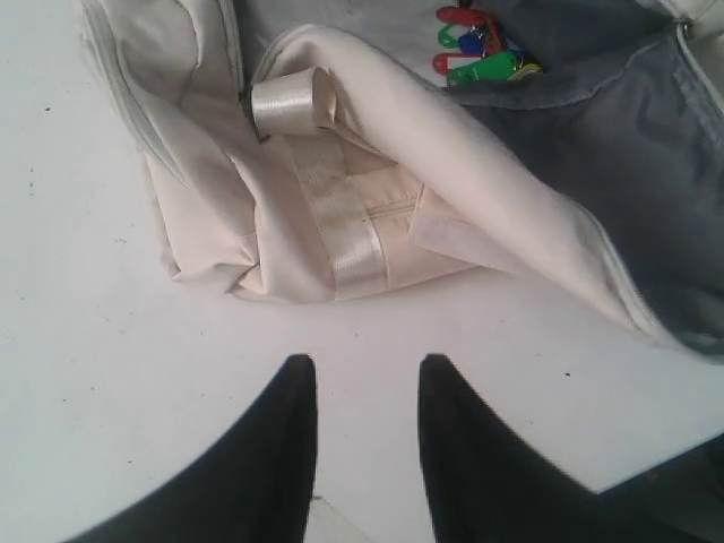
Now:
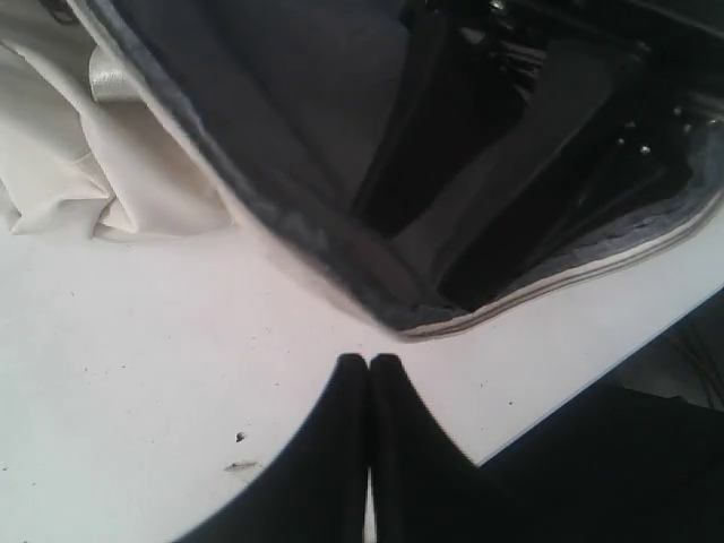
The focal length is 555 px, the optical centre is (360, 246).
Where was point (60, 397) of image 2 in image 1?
[182, 412]
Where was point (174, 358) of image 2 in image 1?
hidden
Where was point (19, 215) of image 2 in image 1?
[180, 267]
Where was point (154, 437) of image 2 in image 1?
hidden
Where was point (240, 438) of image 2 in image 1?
hidden
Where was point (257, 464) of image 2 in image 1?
[322, 496]
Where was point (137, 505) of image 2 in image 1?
hidden
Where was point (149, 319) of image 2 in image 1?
[257, 363]
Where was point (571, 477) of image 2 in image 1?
out of view
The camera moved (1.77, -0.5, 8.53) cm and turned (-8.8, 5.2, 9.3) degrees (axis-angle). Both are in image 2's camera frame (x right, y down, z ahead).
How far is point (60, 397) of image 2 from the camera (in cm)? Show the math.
Match in image 1: (182, 412)
Lens distortion: small
Corrected for the turn = (182, 412) rotated by (8.8, -5.2, -9.3) degrees = (155, 357)
Shift in x = 155 − 60 = 95 px
Pixels from centre = 155 − 360 = -205 px
Depth = (focal length × move right − pixels from centre × move ahead) / shift = (555 × 1.77 − (-205) × 8.53) / 95 = (982.35 − (-1748.65)) / 95 = 2731 / 95 = 28.7 cm
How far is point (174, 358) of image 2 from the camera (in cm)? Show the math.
Match in image 1: hidden, so can't triangulate
Depth by eye ≈ 30.6 cm
